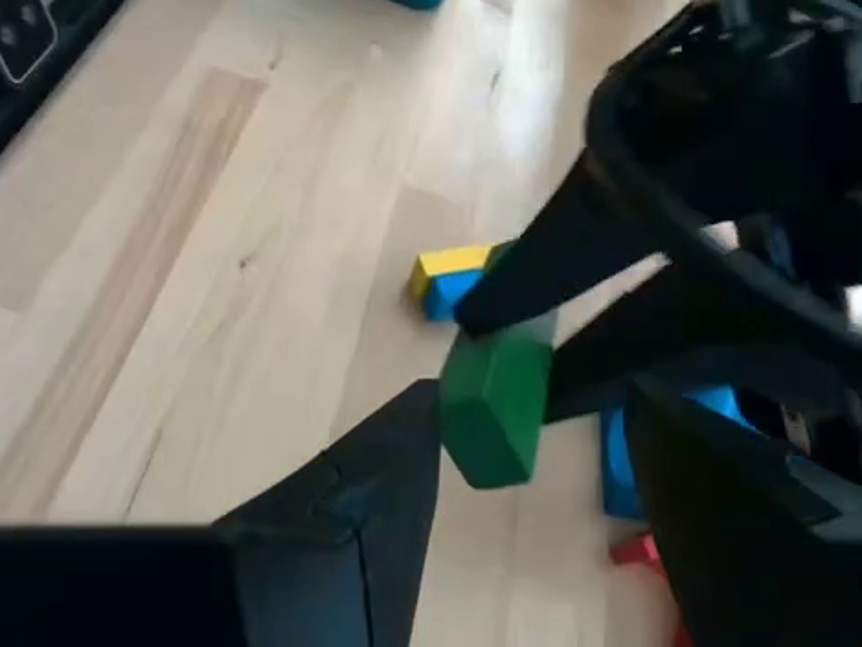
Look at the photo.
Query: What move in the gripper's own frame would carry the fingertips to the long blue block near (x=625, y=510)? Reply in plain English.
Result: The fingertips will meet the long blue block near (x=625, y=510) after a gripper-frame move of 0.064 metres right, 0.137 metres down and 0.145 metres forward.
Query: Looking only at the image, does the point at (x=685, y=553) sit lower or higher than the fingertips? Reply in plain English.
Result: In the image, the point at (x=685, y=553) appears lower than the fingertips.
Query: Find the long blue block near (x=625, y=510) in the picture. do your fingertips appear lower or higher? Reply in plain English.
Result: In the picture, the fingertips appear higher than the long blue block near (x=625, y=510).
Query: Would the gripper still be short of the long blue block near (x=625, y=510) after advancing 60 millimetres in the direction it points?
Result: yep
